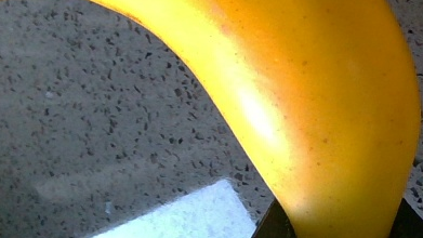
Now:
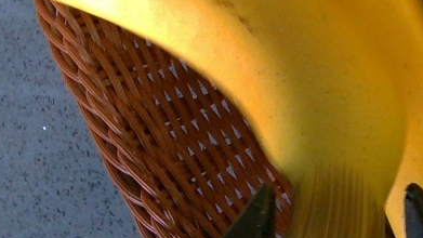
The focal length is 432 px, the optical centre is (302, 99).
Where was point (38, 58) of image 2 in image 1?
out of view
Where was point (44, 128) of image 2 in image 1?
out of view
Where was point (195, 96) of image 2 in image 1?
out of view
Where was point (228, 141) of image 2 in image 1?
out of view
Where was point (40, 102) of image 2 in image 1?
out of view
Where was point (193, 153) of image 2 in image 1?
out of view
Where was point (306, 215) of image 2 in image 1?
moved
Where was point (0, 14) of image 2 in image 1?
out of view
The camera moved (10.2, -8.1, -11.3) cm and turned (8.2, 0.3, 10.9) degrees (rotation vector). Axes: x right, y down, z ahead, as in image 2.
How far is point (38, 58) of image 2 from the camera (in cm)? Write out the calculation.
Same point in image 1: out of view, so can't triangulate
Depth by eye ≈ 26.4 cm
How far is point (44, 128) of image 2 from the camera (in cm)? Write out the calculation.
Same point in image 1: out of view, so can't triangulate
Depth by eye ≈ 26.1 cm
